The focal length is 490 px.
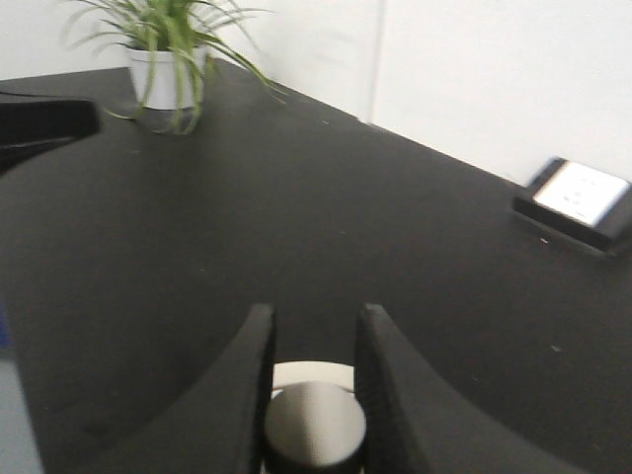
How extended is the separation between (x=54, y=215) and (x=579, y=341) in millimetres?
674

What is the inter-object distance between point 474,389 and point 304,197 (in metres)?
0.397

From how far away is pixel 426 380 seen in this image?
0.086 meters

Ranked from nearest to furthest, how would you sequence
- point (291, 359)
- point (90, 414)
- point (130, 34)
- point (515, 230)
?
point (90, 414)
point (291, 359)
point (515, 230)
point (130, 34)

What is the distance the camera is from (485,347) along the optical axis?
505mm

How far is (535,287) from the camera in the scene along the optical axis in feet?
1.968

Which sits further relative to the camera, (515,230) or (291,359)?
(515,230)

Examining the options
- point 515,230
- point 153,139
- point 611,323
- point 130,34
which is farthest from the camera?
point 130,34

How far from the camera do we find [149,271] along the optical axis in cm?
57.9

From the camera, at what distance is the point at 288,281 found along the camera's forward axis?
0.576 meters

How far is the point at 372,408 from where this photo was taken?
0.313 ft

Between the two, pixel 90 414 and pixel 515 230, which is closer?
pixel 90 414

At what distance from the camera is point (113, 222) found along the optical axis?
0.670m

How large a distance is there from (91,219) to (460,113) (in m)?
0.653

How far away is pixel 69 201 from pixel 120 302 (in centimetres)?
26.4

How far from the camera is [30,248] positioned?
61.3 cm

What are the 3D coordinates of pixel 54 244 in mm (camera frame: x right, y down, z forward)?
(-331, 29, 620)

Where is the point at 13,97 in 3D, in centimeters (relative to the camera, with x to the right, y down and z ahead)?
(-18.7, -7.7, 30.3)

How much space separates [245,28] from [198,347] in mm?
1093

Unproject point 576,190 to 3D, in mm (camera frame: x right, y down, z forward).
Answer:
(366, -45, 693)

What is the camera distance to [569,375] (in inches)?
18.76

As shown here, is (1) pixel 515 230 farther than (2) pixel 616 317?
Yes

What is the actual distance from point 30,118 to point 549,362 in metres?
0.492
